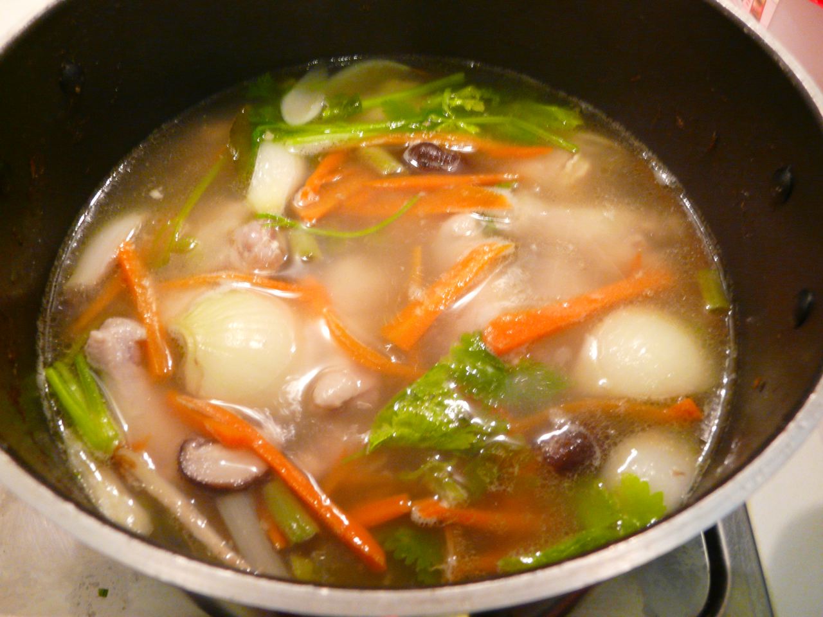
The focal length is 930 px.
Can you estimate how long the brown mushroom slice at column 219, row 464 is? about 1.1 inches
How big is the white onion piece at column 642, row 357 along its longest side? about 1.7 inches
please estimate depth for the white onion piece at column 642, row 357 about 12.3 inches
